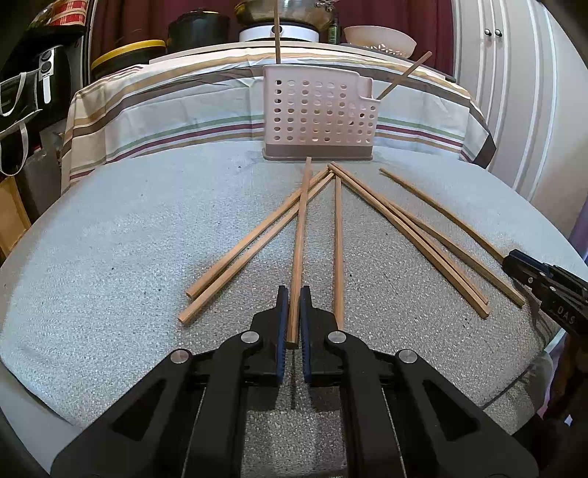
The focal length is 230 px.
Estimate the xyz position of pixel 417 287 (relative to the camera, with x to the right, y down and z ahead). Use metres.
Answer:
(0.088, 0.035, 0.141)

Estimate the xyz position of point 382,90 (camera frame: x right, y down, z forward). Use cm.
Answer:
(21.7, -36.0, 43.8)

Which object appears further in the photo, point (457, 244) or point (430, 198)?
point (430, 198)

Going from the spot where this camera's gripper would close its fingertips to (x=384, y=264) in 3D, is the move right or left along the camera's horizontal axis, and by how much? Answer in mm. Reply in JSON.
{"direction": "right", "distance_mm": 67}

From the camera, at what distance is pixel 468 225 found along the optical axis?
19.9 cm

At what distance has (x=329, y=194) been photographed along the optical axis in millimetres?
240

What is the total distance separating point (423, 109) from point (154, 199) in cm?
64.2

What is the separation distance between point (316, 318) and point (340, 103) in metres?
0.314

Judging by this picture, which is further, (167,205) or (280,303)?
(167,205)

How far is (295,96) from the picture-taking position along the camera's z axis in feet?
0.904

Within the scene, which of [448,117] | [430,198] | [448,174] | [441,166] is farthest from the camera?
[448,117]

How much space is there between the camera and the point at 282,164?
0.310m

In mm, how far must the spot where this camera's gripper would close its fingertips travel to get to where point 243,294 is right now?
31

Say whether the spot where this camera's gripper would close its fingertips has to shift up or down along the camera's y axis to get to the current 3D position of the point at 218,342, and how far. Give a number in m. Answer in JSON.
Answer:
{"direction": "down", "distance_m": 0.021}

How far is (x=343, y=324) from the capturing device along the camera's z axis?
11.8 cm

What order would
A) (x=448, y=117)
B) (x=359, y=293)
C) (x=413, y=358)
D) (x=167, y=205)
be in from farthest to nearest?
1. (x=448, y=117)
2. (x=167, y=205)
3. (x=359, y=293)
4. (x=413, y=358)

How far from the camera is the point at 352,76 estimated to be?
0.861 feet

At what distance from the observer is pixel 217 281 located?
0.435ft

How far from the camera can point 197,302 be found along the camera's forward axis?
0.118 metres

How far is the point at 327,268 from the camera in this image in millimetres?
154

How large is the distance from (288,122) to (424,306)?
29.0 cm

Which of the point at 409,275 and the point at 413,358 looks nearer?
the point at 413,358

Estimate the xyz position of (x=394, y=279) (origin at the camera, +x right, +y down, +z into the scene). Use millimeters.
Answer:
(71, 30, 148)

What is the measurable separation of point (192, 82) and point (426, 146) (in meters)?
0.633

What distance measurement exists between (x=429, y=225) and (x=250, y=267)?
17.9 cm

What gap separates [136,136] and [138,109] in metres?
0.072

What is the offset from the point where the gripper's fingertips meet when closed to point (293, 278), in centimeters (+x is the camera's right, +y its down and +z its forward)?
(0.0, -0.9, 1.1)
